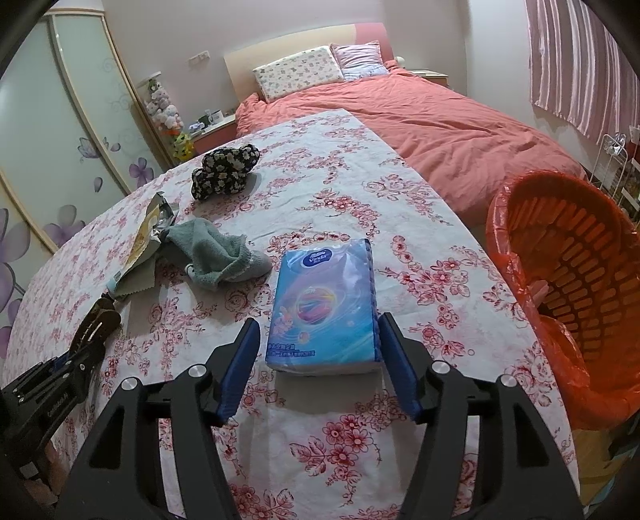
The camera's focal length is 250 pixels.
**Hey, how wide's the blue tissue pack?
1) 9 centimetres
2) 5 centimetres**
2

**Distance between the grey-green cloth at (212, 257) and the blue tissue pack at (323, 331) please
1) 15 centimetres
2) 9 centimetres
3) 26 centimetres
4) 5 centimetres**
2

